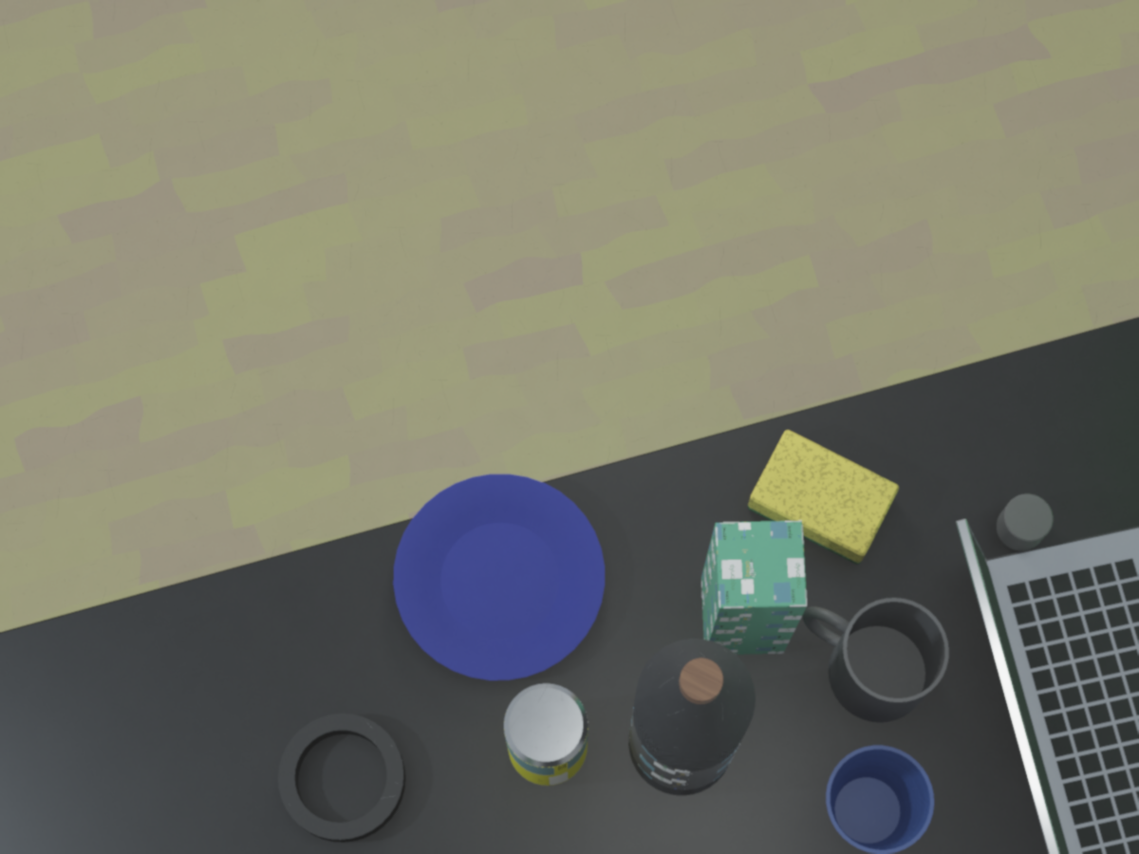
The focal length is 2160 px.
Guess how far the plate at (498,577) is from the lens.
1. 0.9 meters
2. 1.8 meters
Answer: 2. 1.8 meters
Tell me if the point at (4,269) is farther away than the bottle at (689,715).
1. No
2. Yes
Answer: 2. Yes
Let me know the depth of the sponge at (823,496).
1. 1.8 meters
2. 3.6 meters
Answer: 1. 1.8 meters
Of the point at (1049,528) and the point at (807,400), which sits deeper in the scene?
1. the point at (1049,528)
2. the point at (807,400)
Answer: 2. the point at (807,400)
